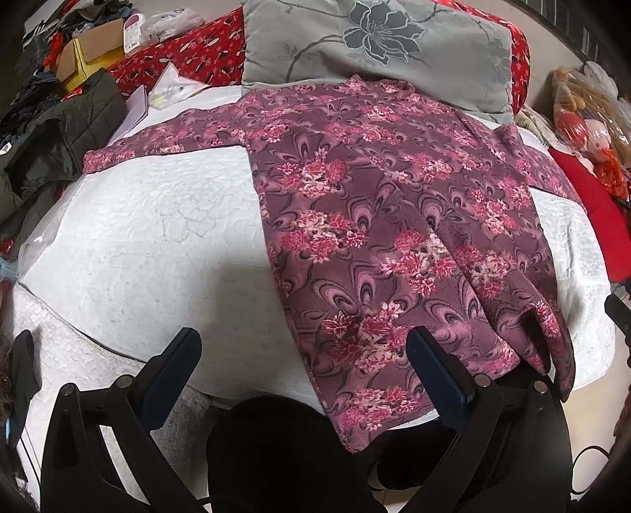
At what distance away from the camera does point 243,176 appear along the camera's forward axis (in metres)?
0.213

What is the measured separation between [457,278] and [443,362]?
0.098m

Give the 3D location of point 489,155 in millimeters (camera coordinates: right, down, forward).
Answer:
(261, -146, 249)

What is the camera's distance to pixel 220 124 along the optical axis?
0.278m

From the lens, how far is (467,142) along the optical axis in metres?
0.263

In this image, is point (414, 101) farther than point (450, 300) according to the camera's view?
Yes

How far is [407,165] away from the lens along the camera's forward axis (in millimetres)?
218

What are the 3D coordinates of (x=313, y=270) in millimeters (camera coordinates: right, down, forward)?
(4, 9, 160)

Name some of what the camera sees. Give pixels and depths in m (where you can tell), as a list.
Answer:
- white quilted bed [158, 245]: 0.180 m
- dark jacket [59, 134]

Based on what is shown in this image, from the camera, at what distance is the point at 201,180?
0.220m

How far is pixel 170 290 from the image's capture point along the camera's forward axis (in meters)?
0.159

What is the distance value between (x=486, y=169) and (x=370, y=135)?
0.156 meters

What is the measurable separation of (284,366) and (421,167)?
222 millimetres

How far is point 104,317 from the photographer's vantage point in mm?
145

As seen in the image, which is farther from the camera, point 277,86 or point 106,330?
point 277,86

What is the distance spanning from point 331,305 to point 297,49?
1.447 feet

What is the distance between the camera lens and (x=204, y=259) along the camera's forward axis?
171 mm

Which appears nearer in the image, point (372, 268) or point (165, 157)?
point (372, 268)
